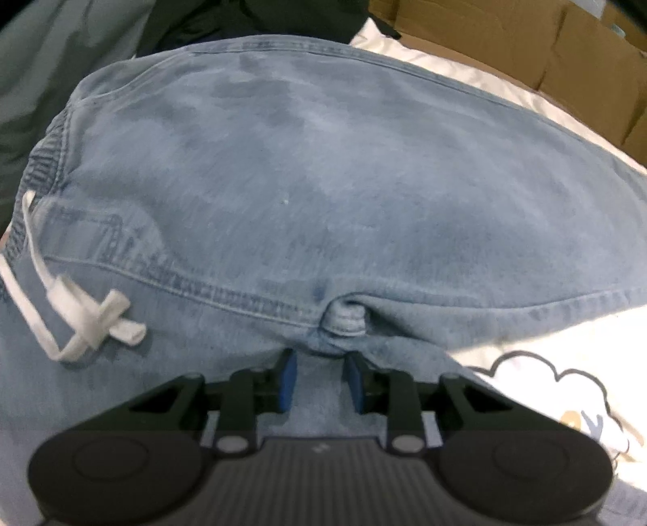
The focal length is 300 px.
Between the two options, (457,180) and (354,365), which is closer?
(354,365)

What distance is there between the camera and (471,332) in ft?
0.474

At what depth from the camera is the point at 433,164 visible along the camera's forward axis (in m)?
0.190

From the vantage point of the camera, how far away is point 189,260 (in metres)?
0.152

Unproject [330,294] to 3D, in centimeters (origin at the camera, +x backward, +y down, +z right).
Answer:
(-14.7, 1.1, 0.3)

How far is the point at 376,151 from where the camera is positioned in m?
0.192

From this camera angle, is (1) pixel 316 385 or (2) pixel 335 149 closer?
(1) pixel 316 385

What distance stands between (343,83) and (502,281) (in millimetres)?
202

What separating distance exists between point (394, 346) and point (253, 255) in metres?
0.085

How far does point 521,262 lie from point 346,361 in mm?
127

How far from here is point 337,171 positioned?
18.2cm

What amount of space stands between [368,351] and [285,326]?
0.041 meters

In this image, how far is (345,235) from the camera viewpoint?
164 millimetres

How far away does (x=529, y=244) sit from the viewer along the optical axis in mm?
166

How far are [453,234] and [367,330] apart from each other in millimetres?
77

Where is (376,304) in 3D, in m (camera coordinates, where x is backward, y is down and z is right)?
(-0.145, 0.016, 0.025)

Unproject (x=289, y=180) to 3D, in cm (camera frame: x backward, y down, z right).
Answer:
(-17.8, -5.5, -2.2)

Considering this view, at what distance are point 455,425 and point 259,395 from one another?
6.0cm

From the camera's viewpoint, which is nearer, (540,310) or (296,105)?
(540,310)

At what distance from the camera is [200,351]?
0.452 feet

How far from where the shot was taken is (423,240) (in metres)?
0.166
